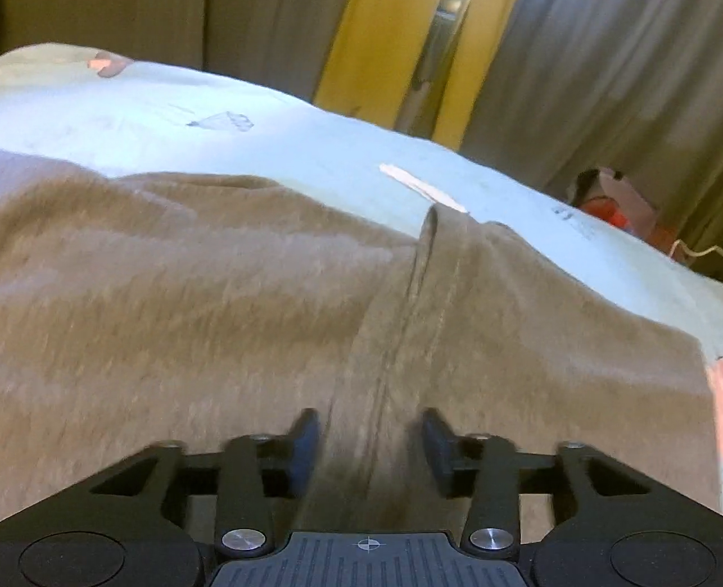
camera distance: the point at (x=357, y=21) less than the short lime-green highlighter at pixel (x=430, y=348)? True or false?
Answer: no short lime-green highlighter in this image
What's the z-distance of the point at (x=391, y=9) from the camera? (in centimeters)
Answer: about 87 centimetres
